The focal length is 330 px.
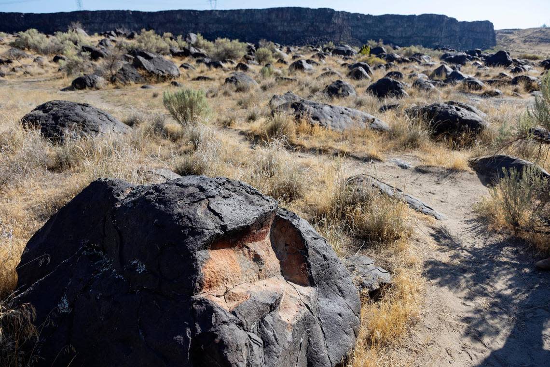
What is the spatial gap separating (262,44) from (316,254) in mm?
33707

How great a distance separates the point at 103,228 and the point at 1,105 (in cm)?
922

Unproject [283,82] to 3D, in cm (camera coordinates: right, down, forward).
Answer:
(40, -450, 1457)

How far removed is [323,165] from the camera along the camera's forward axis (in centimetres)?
556

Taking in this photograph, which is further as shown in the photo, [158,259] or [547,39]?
[547,39]

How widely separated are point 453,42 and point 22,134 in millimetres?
68122

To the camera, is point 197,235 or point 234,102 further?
point 234,102

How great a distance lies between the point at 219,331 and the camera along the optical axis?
1.38m

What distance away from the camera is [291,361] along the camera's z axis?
1.57 metres

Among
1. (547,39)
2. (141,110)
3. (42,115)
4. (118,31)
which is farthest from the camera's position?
(547,39)

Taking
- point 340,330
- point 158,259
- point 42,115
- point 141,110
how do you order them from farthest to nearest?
point 141,110
point 42,115
point 340,330
point 158,259

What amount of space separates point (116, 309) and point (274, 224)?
100cm

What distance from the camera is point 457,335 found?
2.41 m

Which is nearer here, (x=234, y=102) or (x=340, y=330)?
(x=340, y=330)

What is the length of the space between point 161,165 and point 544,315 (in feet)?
15.2

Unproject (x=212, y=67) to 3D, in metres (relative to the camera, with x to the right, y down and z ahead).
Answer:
(-3.68, -6.77, 19.03)

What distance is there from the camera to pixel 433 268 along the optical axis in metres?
3.20

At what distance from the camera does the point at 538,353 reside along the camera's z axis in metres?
2.25

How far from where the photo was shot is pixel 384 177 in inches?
217

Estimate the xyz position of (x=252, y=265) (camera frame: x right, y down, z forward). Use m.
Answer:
(-0.12, 0.44, 1.77)

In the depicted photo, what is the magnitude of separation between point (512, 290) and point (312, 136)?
16.4 ft

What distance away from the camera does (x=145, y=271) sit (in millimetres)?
1553

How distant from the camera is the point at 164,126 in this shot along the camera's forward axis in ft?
23.5
